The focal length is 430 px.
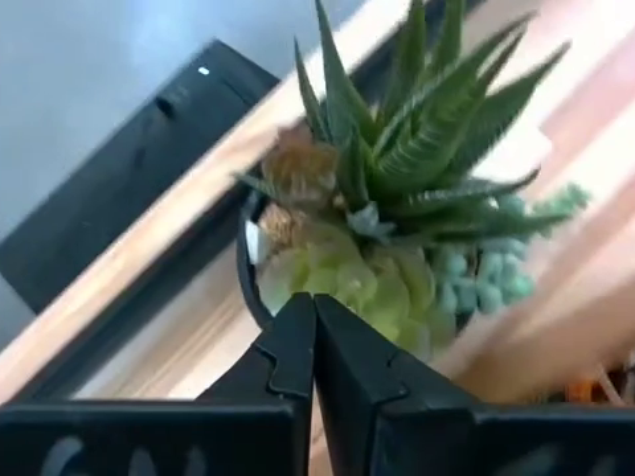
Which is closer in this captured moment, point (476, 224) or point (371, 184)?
point (371, 184)

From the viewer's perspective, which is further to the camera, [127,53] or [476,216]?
[127,53]

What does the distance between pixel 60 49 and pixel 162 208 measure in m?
1.139

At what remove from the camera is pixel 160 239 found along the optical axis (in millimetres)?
215

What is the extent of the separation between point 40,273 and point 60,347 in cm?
41.7

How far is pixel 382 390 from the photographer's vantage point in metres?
0.062

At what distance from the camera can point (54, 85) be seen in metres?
1.063

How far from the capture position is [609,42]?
0.248 meters

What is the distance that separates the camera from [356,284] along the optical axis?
15.5cm

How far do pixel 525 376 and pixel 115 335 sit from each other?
21.6 centimetres

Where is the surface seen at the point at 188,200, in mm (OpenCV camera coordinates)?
(-69, -20, 223)

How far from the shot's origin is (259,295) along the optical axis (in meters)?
0.172

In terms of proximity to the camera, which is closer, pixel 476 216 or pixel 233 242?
pixel 476 216

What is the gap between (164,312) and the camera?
0.227 meters

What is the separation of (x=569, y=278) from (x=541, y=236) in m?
0.029

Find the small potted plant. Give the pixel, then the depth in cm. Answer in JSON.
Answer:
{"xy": [396, 172], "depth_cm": 12.6}

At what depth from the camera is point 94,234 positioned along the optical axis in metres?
0.553

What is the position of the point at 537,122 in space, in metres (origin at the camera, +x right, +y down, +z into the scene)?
(0.119, -0.063, 0.244)
